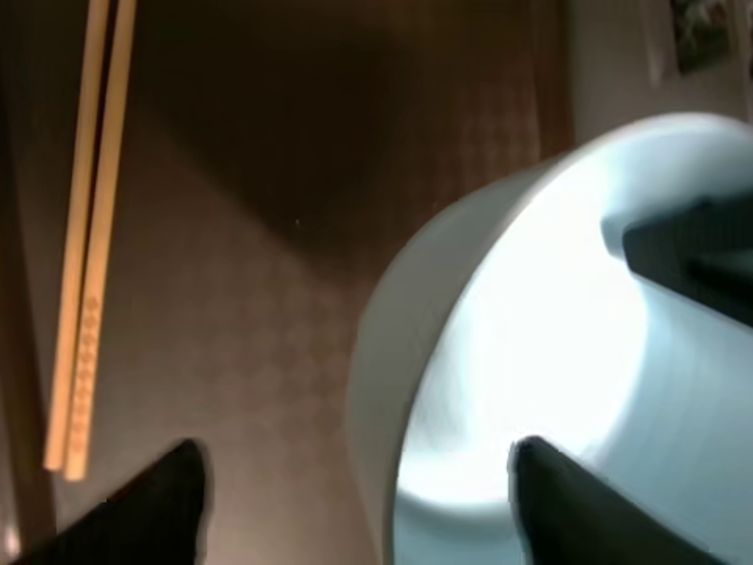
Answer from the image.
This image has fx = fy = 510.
Where should a robot be, right or left of the chopsticks located at x=91, y=236, to pull it away from the side edge of the picture it's nearest? Answer: right
If every pixel's x were replaced by width minus x, which side would the chopsticks located at x=91, y=236 land on, left or right? Answer: right
Taking min over x of the image's centre point and the bowl located at x=593, y=346, which would be picked, the object or the centre? Answer: the centre
If only the right half of the picture were blacked out, would the bowl located at x=593, y=346 be mostly blacked out too? Answer: yes
